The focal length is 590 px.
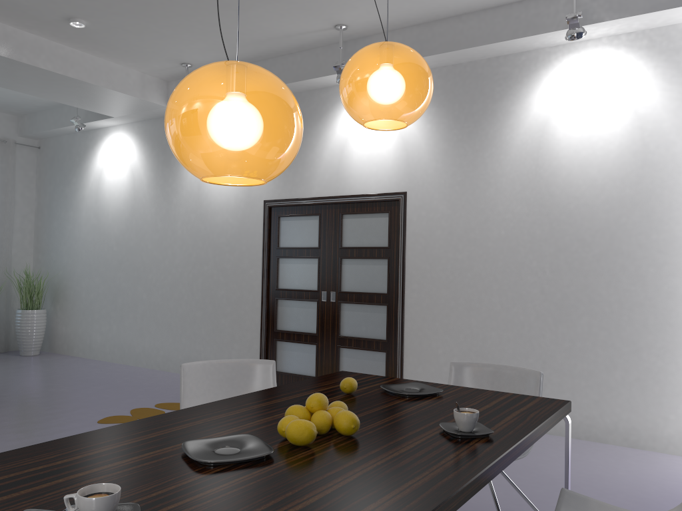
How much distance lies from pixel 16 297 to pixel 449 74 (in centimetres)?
714

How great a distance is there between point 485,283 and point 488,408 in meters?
2.98

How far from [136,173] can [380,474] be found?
7.04 metres

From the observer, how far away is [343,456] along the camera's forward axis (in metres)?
1.64

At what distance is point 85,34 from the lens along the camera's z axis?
5.65 metres

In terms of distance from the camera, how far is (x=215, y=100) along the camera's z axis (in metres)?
1.38

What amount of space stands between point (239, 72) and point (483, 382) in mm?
2375

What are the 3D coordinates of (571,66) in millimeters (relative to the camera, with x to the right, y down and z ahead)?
(1880, -1538, 4812)

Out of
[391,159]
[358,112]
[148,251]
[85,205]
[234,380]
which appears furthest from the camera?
[85,205]

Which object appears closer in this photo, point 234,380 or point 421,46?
point 234,380

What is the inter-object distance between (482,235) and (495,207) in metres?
0.26

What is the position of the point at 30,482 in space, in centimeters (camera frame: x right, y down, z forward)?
(-73, 54, 140)

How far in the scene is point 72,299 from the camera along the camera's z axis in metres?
8.43

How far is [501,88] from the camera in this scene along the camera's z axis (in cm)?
513

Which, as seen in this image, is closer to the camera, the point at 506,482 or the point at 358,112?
the point at 358,112

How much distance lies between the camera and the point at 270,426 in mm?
1930

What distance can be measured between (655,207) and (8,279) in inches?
329

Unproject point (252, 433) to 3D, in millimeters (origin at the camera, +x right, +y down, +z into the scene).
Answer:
(-278, 557, 1848)

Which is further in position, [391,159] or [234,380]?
[391,159]

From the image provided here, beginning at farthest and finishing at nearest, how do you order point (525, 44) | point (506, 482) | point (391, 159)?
point (391, 159), point (525, 44), point (506, 482)

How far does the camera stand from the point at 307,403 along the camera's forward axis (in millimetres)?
1902

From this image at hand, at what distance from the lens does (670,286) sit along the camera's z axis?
14.4 ft

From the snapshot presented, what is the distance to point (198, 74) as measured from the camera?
1.43m
